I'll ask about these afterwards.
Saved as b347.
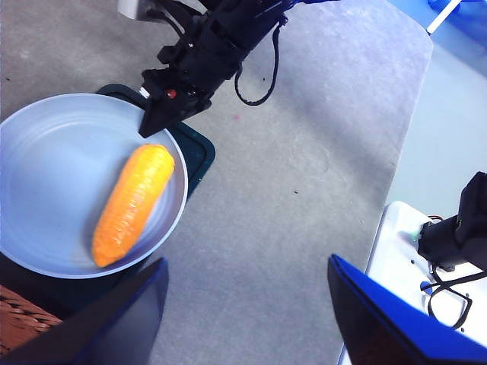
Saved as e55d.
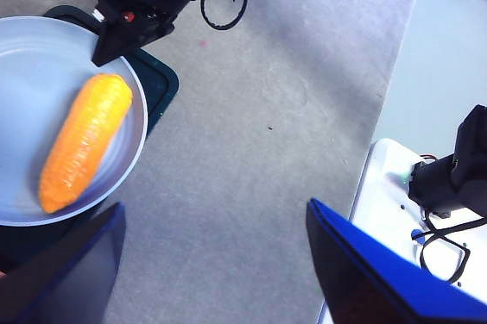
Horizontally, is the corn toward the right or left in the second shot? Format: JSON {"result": "left"}
